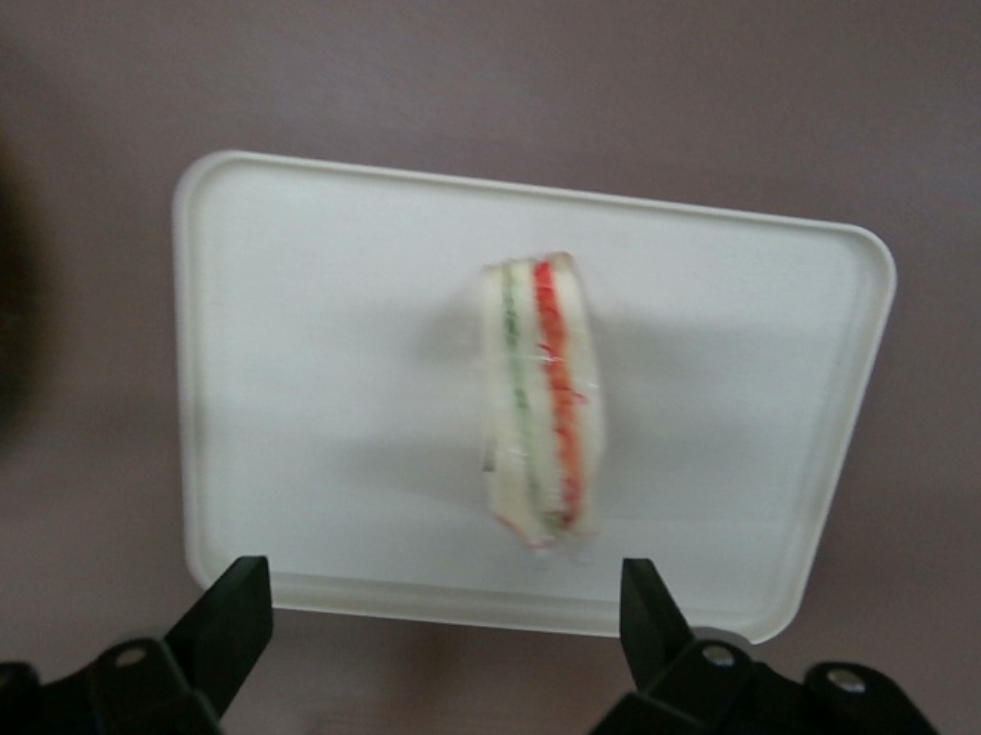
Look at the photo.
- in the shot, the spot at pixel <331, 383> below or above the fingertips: Above.
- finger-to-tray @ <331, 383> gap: 198 mm.
